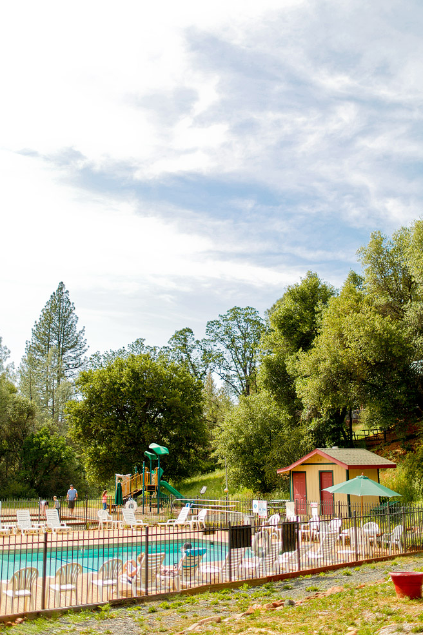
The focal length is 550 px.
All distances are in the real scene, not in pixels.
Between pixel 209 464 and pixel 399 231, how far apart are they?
26.4 metres

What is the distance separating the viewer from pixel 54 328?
62193mm

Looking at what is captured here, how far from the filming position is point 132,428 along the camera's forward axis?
4014 cm

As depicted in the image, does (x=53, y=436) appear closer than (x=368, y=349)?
No

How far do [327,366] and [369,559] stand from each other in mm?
17615

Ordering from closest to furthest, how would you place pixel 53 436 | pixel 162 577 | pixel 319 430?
pixel 162 577, pixel 319 430, pixel 53 436

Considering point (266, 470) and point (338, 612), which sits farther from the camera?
point (266, 470)

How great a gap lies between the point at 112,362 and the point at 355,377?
19.4 meters

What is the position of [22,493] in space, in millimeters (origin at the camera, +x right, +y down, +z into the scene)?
(-13552, 12632, 39819)

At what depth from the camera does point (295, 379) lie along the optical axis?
127ft

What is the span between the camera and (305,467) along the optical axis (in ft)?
88.2

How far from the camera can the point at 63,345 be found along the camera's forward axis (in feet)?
204

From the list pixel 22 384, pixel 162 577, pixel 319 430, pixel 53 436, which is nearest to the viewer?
pixel 162 577

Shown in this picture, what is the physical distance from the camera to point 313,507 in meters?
21.7

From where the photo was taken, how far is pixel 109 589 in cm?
1160

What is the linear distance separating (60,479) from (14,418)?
20.8ft

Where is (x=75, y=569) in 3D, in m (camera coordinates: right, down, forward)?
(-2.66, 4.92, 10.84)

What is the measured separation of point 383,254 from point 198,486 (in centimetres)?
2359

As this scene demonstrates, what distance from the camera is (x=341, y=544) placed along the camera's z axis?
1682cm

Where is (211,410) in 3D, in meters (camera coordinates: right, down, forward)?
(0.03, 10.11, 60.13)

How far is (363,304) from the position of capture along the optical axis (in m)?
32.7

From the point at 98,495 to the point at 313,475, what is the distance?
2712 cm

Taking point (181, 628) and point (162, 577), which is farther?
point (162, 577)
